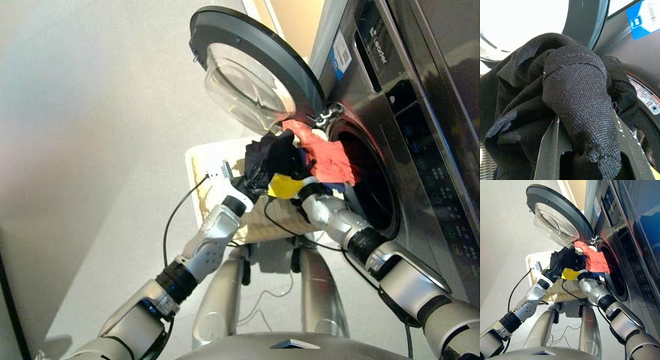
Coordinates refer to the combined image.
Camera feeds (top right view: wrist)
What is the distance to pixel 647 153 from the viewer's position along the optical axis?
0.799 feet

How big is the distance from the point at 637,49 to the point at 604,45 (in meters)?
0.060

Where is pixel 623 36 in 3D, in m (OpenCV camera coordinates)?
(0.091, -0.091, 0.251)

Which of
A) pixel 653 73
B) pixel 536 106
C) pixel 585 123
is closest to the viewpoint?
pixel 585 123

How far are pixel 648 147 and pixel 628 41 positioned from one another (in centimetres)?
17.9

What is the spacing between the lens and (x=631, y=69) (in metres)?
0.247

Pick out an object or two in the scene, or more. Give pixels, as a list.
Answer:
- bunched black garment [560, 97]

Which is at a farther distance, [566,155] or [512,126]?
[512,126]

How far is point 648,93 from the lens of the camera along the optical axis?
232 millimetres

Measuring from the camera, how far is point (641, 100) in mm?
239

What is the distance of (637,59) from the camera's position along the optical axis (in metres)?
0.239

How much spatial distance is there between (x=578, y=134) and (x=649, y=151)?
0.230 m

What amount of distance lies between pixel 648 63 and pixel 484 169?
1.164 ft

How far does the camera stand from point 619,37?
25.6cm

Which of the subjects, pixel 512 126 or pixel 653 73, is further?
pixel 653 73

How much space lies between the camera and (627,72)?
9.91 inches

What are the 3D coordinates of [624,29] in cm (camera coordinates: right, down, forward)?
(9.2, -10.2, 24.9)

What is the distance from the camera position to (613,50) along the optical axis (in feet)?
0.870
